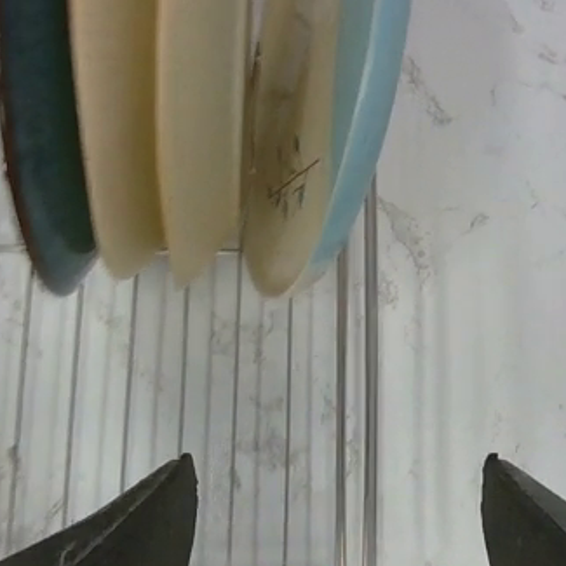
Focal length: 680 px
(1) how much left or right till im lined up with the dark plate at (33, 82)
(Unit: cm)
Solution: 10.1 left
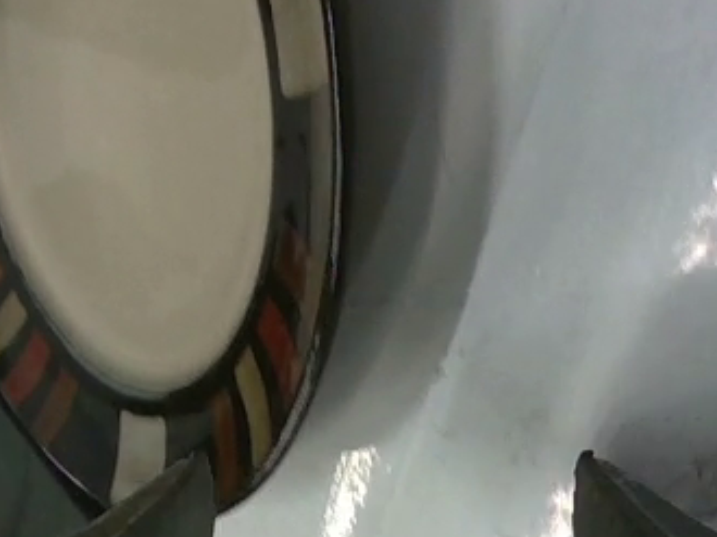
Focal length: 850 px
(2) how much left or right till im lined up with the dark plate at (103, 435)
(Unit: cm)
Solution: 8.6 left
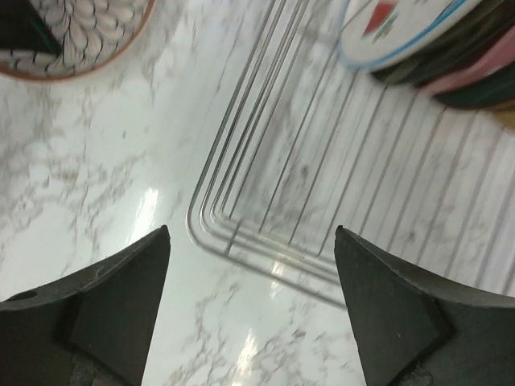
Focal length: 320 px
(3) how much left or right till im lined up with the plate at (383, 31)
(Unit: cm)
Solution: 10.6 right
